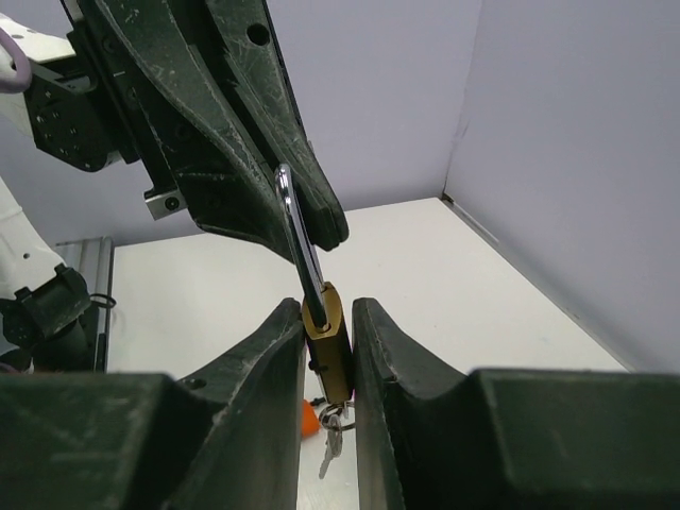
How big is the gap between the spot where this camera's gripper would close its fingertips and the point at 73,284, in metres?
0.466

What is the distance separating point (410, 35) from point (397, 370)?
814 millimetres

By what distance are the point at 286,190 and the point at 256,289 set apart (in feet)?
1.951

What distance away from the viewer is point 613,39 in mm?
573

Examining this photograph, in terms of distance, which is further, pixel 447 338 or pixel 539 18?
pixel 539 18

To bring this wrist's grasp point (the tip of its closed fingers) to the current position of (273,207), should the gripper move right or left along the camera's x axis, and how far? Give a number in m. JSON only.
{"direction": "left", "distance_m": 0.018}

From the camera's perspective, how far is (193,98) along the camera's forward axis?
0.137 meters

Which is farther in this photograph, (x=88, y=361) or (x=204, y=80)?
(x=88, y=361)

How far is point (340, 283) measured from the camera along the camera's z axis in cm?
72.4

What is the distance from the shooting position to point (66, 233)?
2.497 ft

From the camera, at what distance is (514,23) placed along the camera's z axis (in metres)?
0.723

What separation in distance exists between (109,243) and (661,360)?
3.028 feet

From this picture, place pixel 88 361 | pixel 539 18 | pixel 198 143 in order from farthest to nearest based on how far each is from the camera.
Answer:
pixel 539 18 → pixel 88 361 → pixel 198 143

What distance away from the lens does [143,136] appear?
0.170m

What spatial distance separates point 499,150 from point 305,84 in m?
0.398

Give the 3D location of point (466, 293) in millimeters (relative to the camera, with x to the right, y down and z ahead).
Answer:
(223, 72, 718)

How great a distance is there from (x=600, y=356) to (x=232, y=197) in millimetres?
656

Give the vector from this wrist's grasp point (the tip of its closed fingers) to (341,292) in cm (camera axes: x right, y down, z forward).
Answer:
(1.0, 5.0, 55.5)

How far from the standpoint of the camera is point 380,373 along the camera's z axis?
0.079 m

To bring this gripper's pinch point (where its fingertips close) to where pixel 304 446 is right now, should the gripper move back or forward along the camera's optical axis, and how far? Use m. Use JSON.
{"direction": "back", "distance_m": 0.096}

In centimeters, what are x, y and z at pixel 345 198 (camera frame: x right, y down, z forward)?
(1.9, -12.0, 93.3)

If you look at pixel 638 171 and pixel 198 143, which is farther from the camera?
pixel 638 171

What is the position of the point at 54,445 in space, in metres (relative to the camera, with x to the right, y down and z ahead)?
(-0.020, 0.014, 0.030)

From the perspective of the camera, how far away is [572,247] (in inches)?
27.66

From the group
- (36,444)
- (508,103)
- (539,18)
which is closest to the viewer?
(36,444)

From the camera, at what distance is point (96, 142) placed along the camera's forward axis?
23.6 centimetres

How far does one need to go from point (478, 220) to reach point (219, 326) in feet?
1.966
